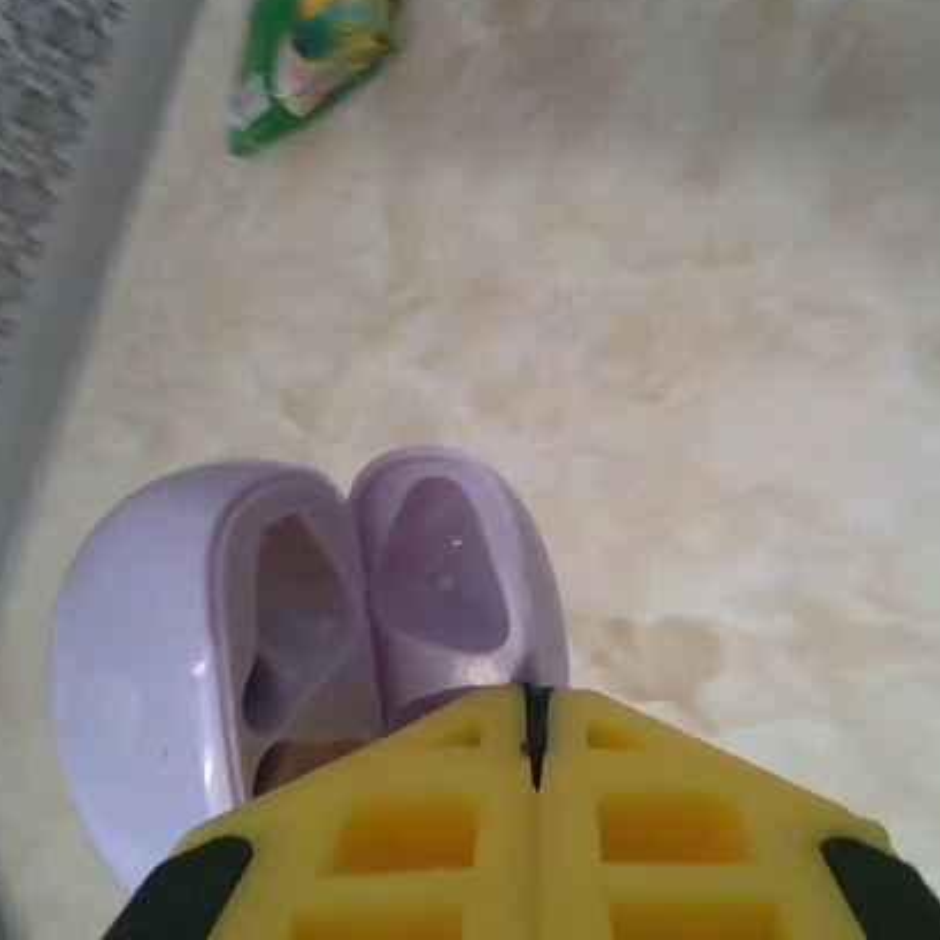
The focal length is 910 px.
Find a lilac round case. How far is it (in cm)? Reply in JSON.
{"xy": [175, 669], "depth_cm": 7.8}
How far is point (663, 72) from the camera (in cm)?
30.5
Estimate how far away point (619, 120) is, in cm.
31.3
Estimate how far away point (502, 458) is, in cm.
31.1
